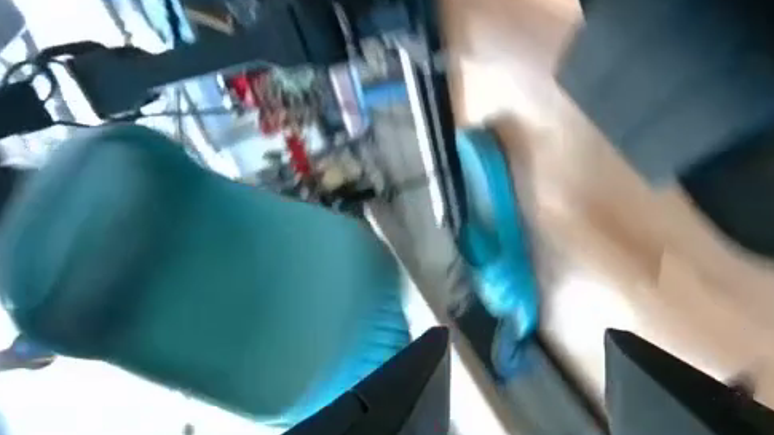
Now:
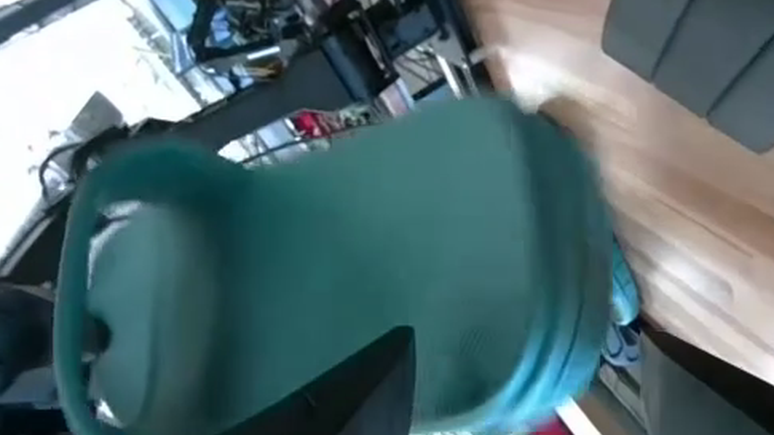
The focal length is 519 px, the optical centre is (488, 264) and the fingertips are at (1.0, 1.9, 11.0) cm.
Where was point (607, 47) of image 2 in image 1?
[562, 81]
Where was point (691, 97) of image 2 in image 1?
[612, 131]
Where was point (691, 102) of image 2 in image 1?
[612, 135]
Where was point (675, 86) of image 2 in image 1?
[604, 121]
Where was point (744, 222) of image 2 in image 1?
[636, 250]
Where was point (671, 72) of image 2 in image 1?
[602, 110]
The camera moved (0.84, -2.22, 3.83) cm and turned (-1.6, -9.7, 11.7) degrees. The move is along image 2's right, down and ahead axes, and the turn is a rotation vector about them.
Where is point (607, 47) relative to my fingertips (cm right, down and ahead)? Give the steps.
Match in image 1: (562, 81)
Lens distortion: small, but the point shifts too little to triangulate reliably
Estimated depth ≈ 19.6 cm
Right of the camera = (x - centre x) × depth / focal length = (607 - 488) × 19.6 / 519 = 4.5 cm
Down from the camera = (y - centre y) × depth / focal length = (47 - 264) × 19.6 / 519 = -8.2 cm
Offset = (right, down, depth) - fingertips = (4.5, -8.2, 19.6) - (1.0, 1.9, 11.0) = (3.5, -10.1, 8.6) cm
Would the fingertips close on that exact spot? no
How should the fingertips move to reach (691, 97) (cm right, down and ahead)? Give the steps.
Match in image 1: (612, 131)
Lens distortion: small
Without the rotation = (612, 131) rotated by (1.6, 9.7, -11.7) degrees = (677, 75)
Parallax in y = 75 - 97 = -22 px
Pixels from centre = 75 - 264 = -189 px
Depth = (focal length × move down - pixels from centre × move ahead) / parallax = (519 × (-2.22) - (-189) × 3.83) / (-22) = (-1152.18 - (-723.87)) / (-22) = -428.31 / (-22) = 19.5 cm
Right of the camera = (x - centre x) × depth / focal length = (691 - 488) × 19.5 / 519 = 7.6 cm
Down from the camera = (y - centre y) × depth / focal length = (97 - 264) × 19.5 / 519 = -6.3 cm
Offset = (right, down, depth) - fingertips = (7.6, -6.3, 19.5) - (1.0, 1.9, 11.0) = (6.6, -8.2, 8.5) cm
Would the fingertips close on that exact spot? no
